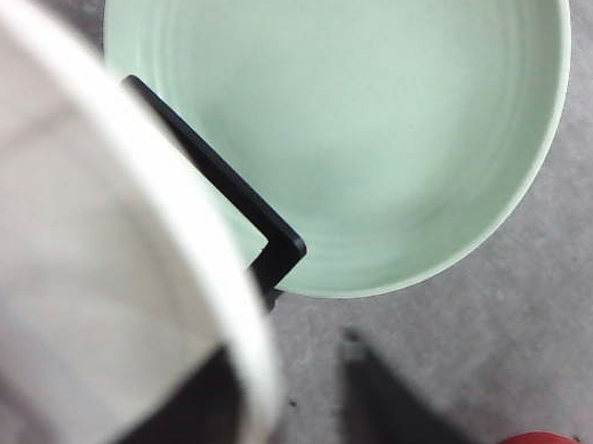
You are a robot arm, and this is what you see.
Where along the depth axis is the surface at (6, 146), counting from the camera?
12 cm
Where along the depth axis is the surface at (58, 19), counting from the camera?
31 cm
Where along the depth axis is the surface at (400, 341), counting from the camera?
30 cm
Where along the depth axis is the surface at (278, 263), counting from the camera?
23 cm
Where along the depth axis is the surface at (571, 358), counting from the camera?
32 cm
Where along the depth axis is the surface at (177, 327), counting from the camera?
13 cm
